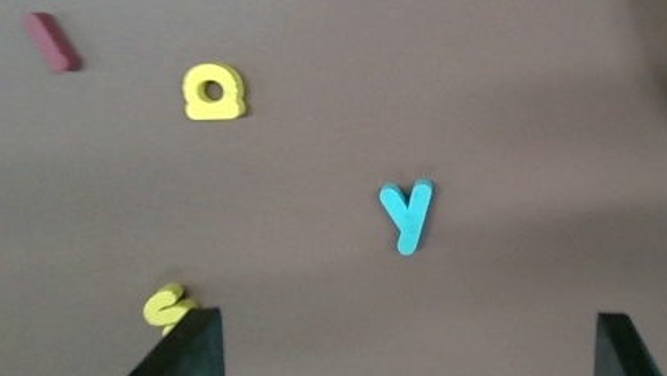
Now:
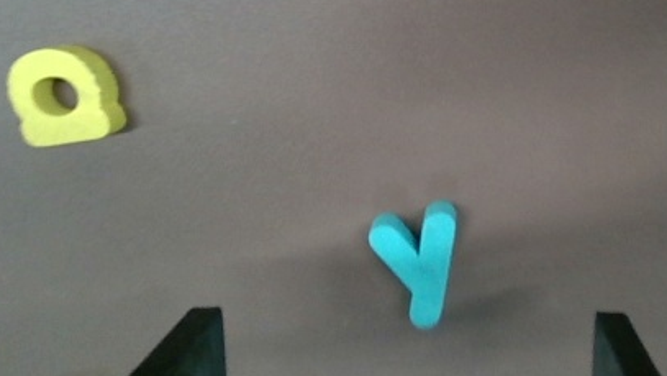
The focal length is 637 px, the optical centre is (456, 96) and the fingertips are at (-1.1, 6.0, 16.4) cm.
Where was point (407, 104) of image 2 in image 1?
[411, 119]
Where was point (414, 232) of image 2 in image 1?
[406, 194]
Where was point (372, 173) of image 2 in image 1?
[386, 157]
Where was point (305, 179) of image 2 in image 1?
[345, 156]
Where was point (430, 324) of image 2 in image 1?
[409, 253]
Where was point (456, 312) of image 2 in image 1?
[426, 248]
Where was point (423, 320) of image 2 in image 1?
[405, 250]
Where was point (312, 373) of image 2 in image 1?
[331, 278]
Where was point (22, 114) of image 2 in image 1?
[188, 99]
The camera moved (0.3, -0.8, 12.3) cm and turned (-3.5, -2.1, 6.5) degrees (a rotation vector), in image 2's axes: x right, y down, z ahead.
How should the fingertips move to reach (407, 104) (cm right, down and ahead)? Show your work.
Same point in image 1: (411, 119)
Lens distortion: small
With the camera's turn undone = (411, 119) rotated by (3.5, 2.1, -6.5) degrees = (435, 84)
Shift in x = 435 - 407 = 28 px
Pixels from centre = 435 - 456 = -21 px
Depth = (focal length * move right - pixels from centre * move ahead) / shift = (637 * 0.3 - (-21) * 12.3) / 28 = (191.1 - (-258.3)) / 28 = 449.4 / 28 = 16.1 cm
Right of the camera = (x - centre x) * depth / focal length = (407 - 456) * 16.1 / 637 = -1.2 cm
Down from the camera = (y - centre y) * depth / focal length = (104 - 96) * 16.1 / 637 = 0.2 cm
From the fingertips = (right, down, depth) - fingertips = (-1.2, 0.2, 16.1) - (-1.1, 6.0, 16.4) = (-0.1, -5.8, -0.3) cm
If I closed now, would that point be between the fingertips? no
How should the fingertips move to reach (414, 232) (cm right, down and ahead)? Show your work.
Same point in image 1: (406, 194)
Lens distortion: small
With the camera's turn undone = (406, 194) rotated by (3.5, 2.1, -6.5) degrees = (439, 158)
Shift in y = 158 - 232 = -74 px
Pixels from centre = 158 - 96 = 62 px
Depth = (focal length * move down - pixels from centre * move ahead) / shift = (637 * (-0.8) - 62 * 12.3) / (-74) = (-509.6 - 762.6) / (-74) = -1272.2 / (-74) = 17.2 cm
Right of the camera = (x - centre x) * depth / focal length = (414 - 456) * 17.2 / 637 = -1.1 cm
Down from the camera = (y - centre y) * depth / focal length = (232 - 96) * 17.2 / 637 = 3.7 cm
From the fingertips = (right, down, depth) - fingertips = (-1.1, 3.7, 17.2) - (-1.1, 6.0, 16.4) = (0.0, -2.3, 0.8) cm
If I closed now, would that point be between the fingertips? no
